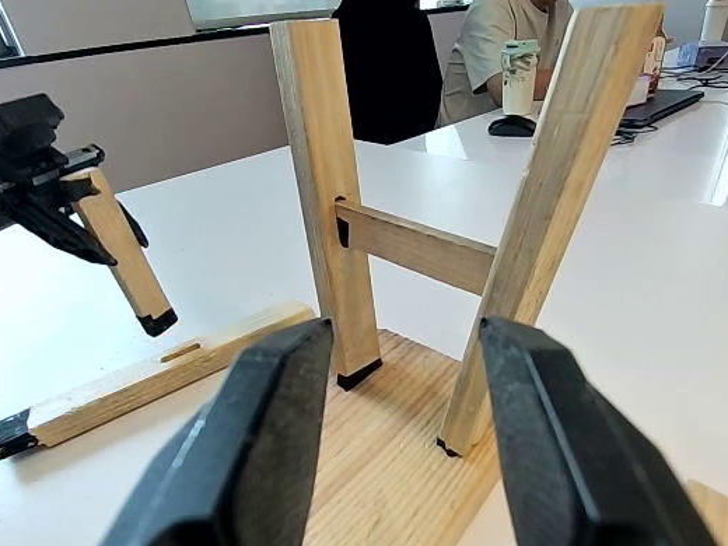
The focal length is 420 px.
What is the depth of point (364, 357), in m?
0.282
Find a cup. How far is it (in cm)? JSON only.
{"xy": [521, 52], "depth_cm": 89.6}
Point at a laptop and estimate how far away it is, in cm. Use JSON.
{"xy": [671, 101], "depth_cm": 89.7}
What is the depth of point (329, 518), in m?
0.203
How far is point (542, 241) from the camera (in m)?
0.159
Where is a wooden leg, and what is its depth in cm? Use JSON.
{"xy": [608, 38], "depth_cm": 12.6}
